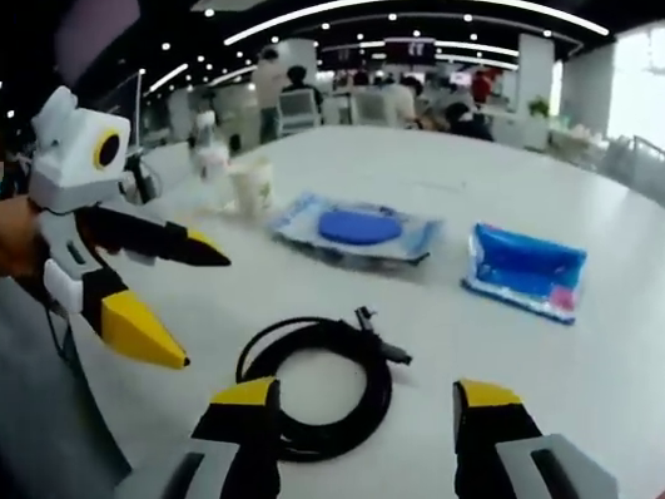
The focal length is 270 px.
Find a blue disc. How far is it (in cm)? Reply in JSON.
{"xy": [345, 227], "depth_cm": 32.0}
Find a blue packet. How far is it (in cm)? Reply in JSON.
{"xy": [522, 271], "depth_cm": 24.3}
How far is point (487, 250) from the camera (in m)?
0.255
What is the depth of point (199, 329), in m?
0.213
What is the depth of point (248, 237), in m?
0.338
